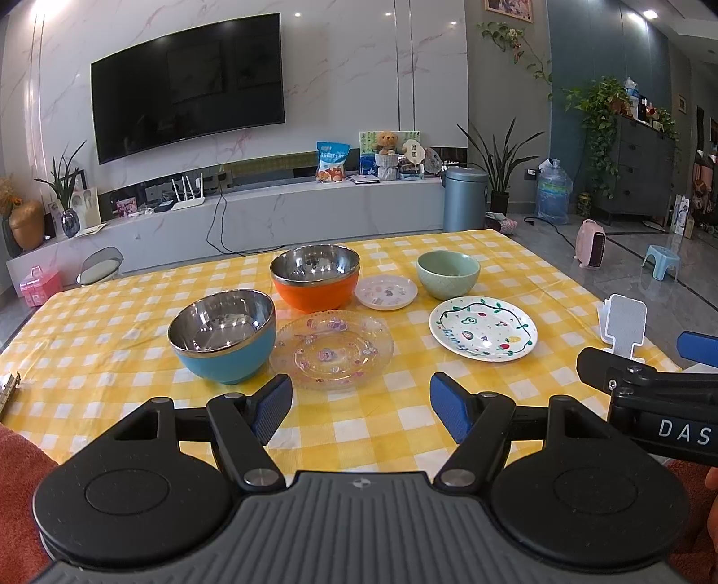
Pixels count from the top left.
Q: Order the surface at (152, 144) and the surface at (634, 371) by distance to the camera: which is closest?
A: the surface at (634, 371)
Q: Depth reading at the surface at (382, 152)?
A: 5.8 ft
Q: Depth check: is the surface at (79, 280) in front of the surface at (278, 152) from the camera's point of view? True or false?
A: true
Q: What's the camera depth reading for the surface at (418, 208)?
A: 6.1 ft
Q: What's the depth of the surface at (444, 161) in this frame?
A: 6.5 ft
Q: how far is it the surface at (444, 161) to the surface at (418, 208)
A: 1.4 ft
